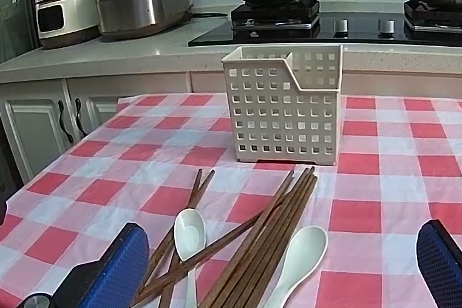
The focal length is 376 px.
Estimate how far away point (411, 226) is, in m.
0.371
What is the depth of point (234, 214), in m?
0.413
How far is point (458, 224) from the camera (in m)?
0.364
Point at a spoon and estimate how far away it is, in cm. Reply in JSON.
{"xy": [291, 284], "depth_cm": 30.1}
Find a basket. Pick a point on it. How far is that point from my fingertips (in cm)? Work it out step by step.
Where the fingertips would meet: at (286, 233), depth ≈ 12.9 cm
Basket: at (284, 105), depth ≈ 47.1 cm
Forward = object depth - fingertip depth = 47.1 - 12.9 = 34.2 cm
Right of the fingertips ≈ 0.0 cm
Down from the fingertips ≈ -6.7 cm
Total distance = √(forward² + right² + down²) = √(34.2² + 0.0² + (-6.7)²) = 34.9 cm
